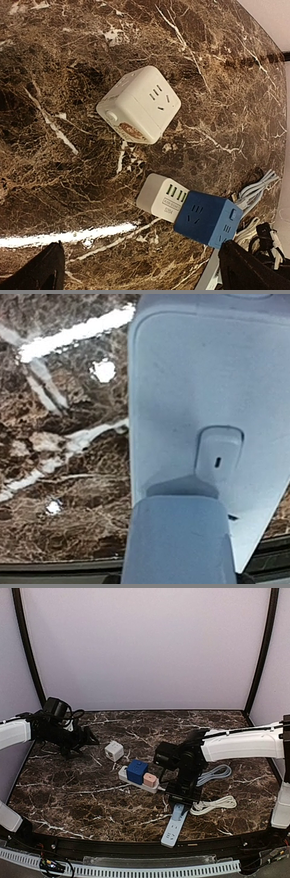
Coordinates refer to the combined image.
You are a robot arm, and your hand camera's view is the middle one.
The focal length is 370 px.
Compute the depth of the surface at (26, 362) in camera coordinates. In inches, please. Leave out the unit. 4.3
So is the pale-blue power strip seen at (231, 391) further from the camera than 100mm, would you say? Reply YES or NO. NO
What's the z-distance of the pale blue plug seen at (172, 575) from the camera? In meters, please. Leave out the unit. 0.077
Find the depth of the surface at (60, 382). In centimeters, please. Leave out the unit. 11.4
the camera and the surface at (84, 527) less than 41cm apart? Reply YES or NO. YES
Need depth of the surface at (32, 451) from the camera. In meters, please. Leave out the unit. 0.142
